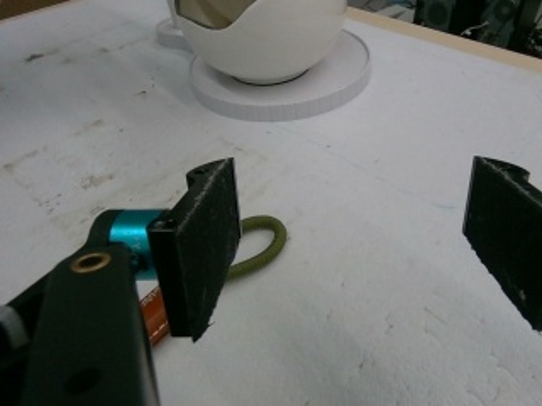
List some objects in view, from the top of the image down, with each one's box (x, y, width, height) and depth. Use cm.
white round bowl: [176, 0, 171, 85], 25.9 cm
white round base plate: [156, 19, 37, 33], 39.2 cm
white round base plate: [190, 30, 181, 92], 31.5 cm

